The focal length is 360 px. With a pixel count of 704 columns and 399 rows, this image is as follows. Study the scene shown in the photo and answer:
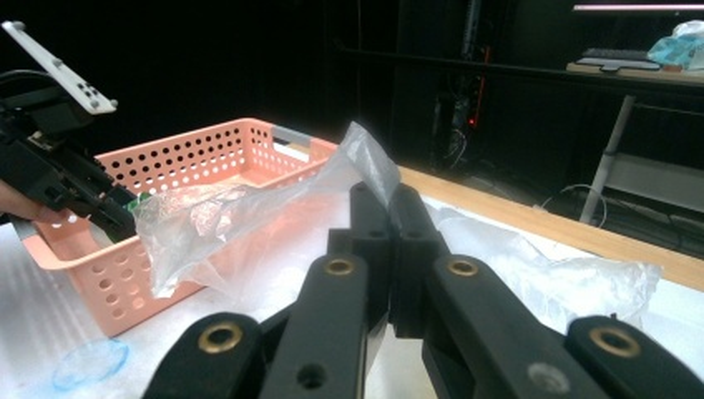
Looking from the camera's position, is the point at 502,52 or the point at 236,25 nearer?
the point at 236,25

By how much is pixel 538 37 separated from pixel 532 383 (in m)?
2.026

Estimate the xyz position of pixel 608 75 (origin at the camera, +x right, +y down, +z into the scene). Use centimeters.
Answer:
(63.6, -30.6, 88.6)

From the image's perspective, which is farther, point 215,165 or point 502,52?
point 502,52

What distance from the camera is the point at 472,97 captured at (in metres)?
1.923

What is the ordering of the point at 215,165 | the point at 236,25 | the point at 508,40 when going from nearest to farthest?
the point at 215,165 < the point at 236,25 < the point at 508,40

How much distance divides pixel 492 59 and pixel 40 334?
6.720 feet

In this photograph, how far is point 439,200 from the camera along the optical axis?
50.7 cm

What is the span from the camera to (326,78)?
1447 mm

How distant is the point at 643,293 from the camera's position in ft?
0.945

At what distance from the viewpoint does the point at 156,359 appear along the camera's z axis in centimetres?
26.9

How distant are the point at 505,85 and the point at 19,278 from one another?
190.8 cm

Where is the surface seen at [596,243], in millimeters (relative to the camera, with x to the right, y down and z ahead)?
(287, 52, 419)

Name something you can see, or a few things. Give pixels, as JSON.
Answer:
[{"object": "clear plastic bag", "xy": [249, 206]}]

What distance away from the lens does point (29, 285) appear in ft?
1.126

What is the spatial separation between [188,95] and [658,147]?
1.708m

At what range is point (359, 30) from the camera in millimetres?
1423

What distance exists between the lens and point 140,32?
3.358ft
